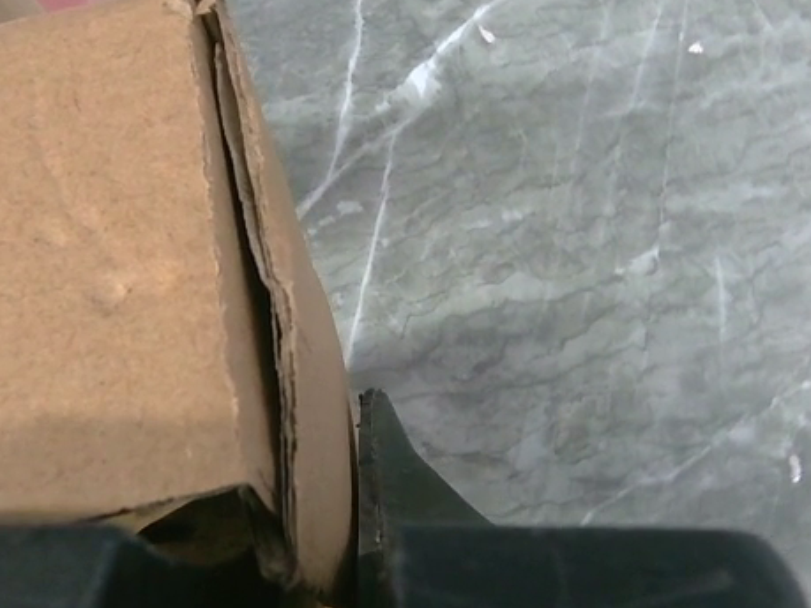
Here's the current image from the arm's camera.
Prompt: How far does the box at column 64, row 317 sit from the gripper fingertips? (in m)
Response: Approximately 0.080 metres.

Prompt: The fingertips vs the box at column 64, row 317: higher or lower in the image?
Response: Lower.

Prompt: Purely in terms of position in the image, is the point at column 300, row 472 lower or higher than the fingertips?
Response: Lower.

